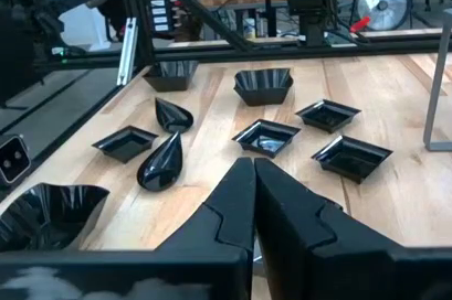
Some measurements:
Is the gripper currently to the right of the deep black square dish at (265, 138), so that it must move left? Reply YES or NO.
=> NO.
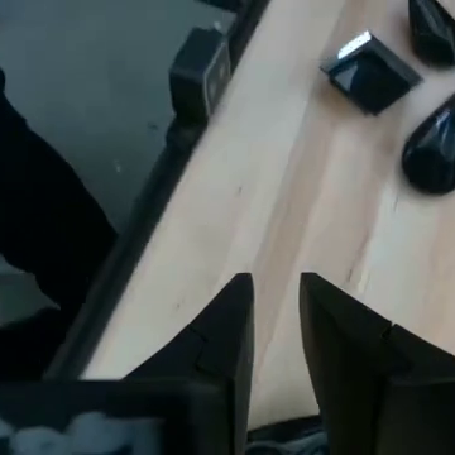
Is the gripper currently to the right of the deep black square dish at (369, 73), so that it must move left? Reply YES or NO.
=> NO.
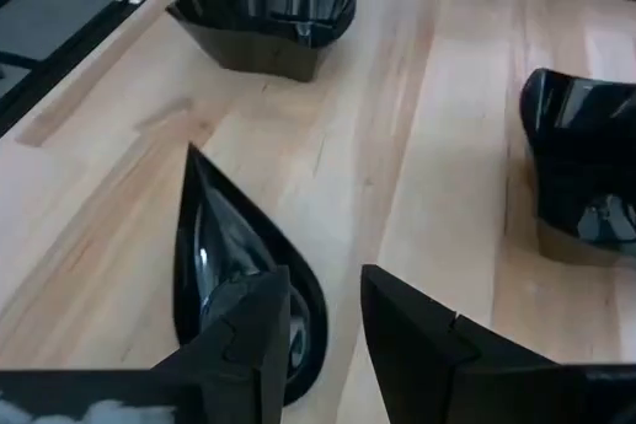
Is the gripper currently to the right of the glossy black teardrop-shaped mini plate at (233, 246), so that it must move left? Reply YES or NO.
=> YES.
